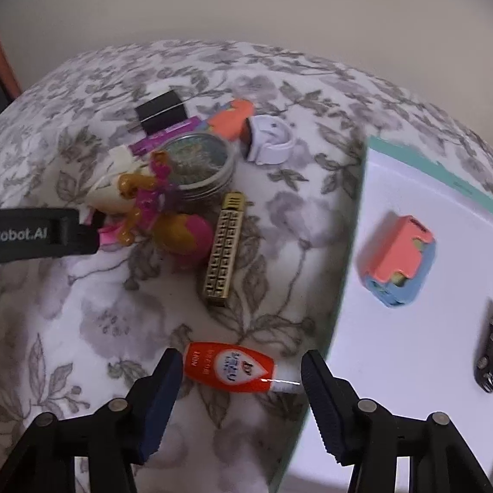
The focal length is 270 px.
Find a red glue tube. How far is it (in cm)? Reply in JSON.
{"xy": [234, 368], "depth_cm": 14.4}
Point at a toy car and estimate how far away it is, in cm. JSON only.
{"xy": [396, 273], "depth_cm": 15.6}
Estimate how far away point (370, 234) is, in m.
0.188
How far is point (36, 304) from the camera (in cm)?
18.3
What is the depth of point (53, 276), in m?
0.192
